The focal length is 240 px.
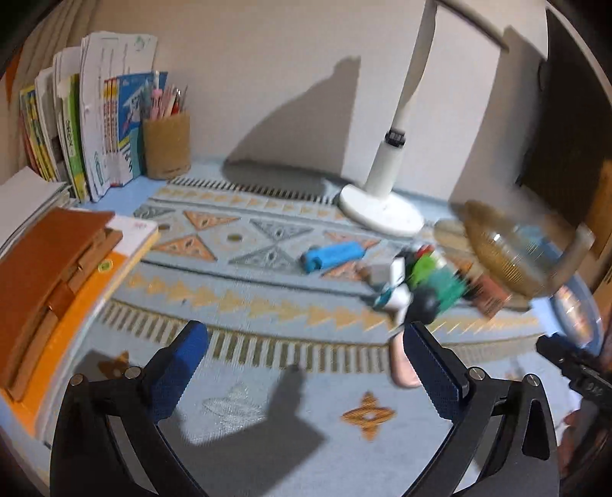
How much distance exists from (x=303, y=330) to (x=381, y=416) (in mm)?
100

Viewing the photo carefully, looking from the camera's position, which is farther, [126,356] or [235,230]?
[235,230]

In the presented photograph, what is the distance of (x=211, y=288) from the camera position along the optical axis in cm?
21.0

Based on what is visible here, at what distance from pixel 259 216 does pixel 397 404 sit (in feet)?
0.908

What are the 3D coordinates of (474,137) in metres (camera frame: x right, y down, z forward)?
(0.374, -0.257, 0.365)

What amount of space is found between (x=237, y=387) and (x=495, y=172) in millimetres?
650

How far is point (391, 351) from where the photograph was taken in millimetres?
191

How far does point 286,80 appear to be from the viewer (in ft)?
1.116

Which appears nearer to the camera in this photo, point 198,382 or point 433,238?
point 198,382

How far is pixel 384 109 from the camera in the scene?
363 millimetres

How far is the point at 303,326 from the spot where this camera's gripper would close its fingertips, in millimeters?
74

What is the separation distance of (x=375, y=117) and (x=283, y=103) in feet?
0.575

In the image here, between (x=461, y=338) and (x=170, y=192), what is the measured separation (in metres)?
0.459

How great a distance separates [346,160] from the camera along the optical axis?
43.9 cm

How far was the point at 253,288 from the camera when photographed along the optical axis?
0.728ft

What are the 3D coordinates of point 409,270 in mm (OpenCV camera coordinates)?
(123, 18, 255)

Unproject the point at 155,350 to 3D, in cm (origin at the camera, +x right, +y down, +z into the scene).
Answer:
(-11.8, 7.6, 15.0)

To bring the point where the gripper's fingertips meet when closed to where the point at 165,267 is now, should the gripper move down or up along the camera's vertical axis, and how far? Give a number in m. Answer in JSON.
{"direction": "up", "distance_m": 0.022}

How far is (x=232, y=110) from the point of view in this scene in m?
0.377

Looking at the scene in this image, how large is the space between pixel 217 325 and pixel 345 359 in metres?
0.111

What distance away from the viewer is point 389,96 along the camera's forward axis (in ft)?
1.135

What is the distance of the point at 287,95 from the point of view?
1.181ft

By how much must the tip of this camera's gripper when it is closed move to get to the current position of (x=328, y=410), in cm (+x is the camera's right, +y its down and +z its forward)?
(1.9, 7.9, 1.4)

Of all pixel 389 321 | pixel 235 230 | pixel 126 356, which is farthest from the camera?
pixel 235 230

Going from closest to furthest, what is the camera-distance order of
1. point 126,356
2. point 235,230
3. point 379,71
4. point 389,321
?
point 126,356 → point 389,321 → point 235,230 → point 379,71

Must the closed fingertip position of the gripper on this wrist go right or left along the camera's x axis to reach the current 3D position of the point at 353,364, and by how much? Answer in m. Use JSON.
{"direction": "right", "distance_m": 0.042}

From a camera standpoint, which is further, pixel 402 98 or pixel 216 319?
pixel 402 98
